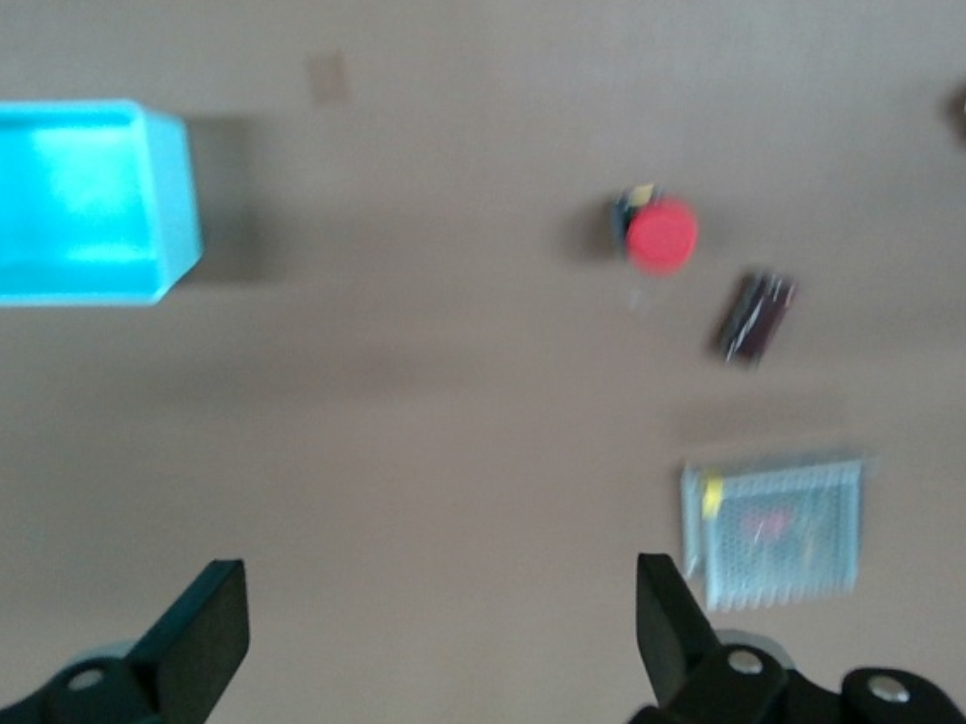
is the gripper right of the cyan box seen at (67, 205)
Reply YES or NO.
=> YES
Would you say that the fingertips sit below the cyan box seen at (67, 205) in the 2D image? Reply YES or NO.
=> YES
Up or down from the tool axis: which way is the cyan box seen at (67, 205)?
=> up
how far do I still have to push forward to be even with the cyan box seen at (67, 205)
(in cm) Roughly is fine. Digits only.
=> 27
